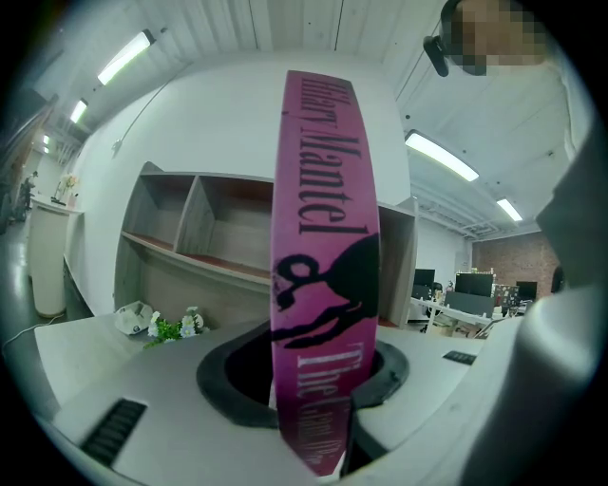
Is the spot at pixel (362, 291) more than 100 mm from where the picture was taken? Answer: No.
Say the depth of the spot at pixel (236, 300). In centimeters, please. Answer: Approx. 38.9 cm.
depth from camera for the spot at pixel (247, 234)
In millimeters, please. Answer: Approx. 414 mm.
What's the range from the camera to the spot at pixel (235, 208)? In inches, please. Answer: Approx. 16.7 in.
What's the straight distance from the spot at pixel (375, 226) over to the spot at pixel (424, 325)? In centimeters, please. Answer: Approx. 402.3 cm.
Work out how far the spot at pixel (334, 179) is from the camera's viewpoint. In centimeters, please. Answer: Approx. 6.5 cm.
